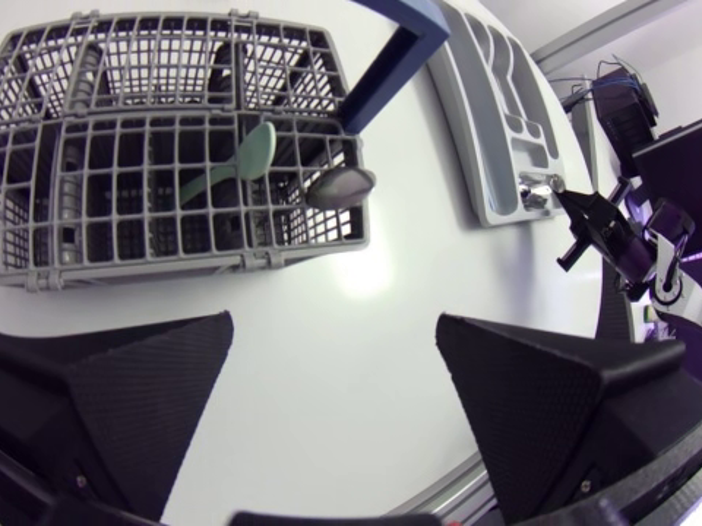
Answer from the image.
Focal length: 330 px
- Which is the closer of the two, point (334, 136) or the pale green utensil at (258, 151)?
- the pale green utensil at (258, 151)
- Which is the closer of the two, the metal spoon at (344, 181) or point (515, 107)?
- the metal spoon at (344, 181)
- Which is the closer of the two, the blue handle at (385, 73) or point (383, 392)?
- the blue handle at (385, 73)
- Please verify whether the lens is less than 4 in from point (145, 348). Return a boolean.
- true
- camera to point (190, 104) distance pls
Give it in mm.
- 131 mm
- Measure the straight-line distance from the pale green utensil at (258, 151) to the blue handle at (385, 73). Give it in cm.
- 6.9 cm
